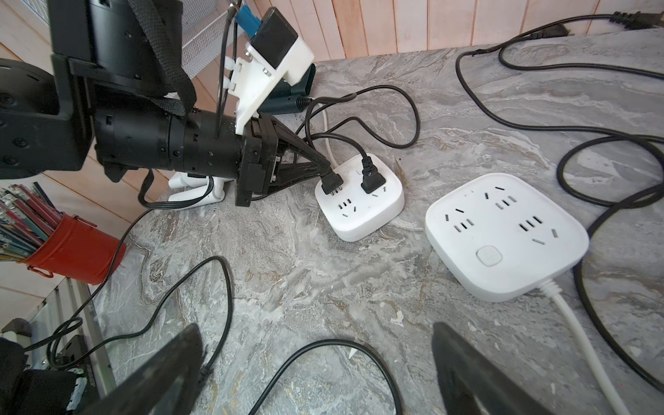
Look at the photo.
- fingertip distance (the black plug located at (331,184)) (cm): 21.4
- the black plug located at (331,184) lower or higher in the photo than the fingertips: higher
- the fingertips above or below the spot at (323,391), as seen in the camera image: above
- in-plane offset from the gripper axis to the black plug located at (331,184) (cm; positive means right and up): (1.3, -2.2)
